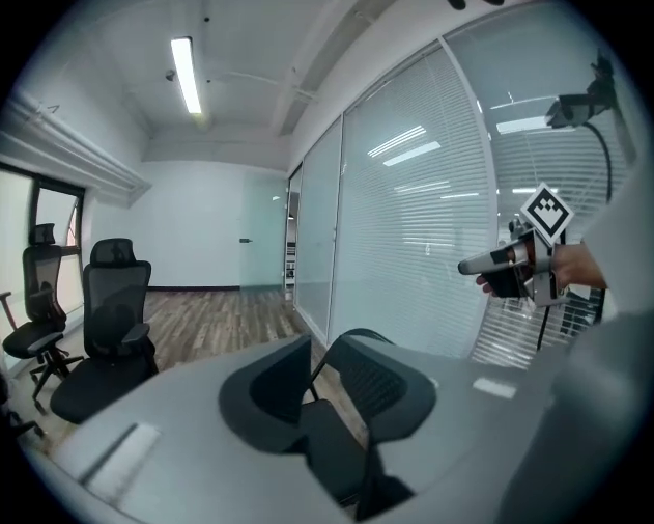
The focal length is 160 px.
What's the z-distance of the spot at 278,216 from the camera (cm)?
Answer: 257.7 cm
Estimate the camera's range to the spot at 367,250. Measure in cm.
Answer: 94.9 cm
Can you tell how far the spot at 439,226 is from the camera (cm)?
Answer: 56.1 cm
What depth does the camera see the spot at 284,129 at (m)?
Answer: 2.233 m
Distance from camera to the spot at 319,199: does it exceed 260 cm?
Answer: no
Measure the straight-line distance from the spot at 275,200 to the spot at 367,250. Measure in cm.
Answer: 216.3 cm
